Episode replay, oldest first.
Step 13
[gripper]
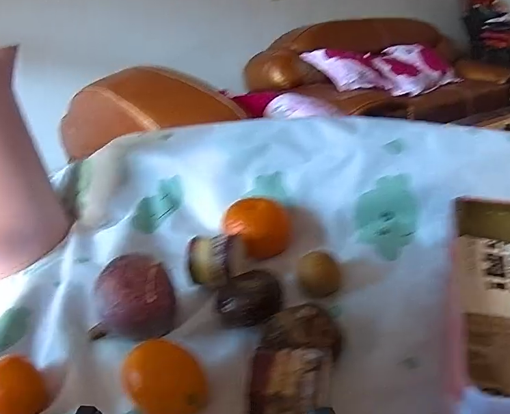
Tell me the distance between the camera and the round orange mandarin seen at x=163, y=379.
163 mm
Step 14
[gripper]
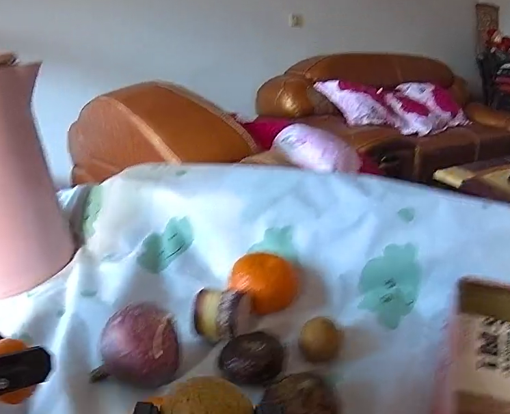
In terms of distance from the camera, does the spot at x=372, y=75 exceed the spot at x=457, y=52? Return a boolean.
false
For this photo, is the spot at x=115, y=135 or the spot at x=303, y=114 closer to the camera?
the spot at x=115, y=135
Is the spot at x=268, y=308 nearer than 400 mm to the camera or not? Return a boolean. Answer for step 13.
true
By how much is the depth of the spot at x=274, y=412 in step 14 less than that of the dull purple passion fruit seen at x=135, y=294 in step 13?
101 mm
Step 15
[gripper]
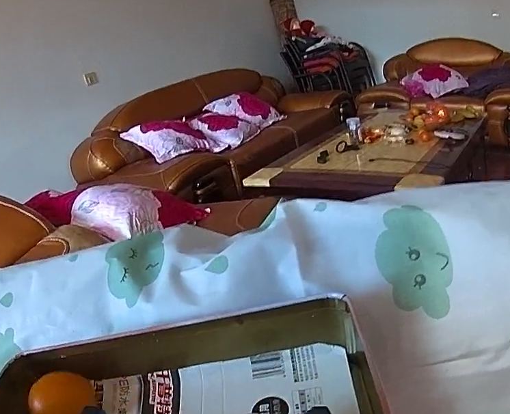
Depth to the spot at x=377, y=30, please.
3927 mm
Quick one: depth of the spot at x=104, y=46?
2799 mm
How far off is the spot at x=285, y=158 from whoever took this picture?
1898 mm
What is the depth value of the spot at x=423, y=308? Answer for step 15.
216 mm
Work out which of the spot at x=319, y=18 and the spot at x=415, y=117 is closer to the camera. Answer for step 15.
the spot at x=415, y=117
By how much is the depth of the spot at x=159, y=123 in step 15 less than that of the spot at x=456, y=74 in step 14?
1184 mm
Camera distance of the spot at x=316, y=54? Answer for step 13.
2467 mm
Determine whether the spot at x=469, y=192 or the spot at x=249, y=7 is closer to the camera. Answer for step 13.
the spot at x=469, y=192
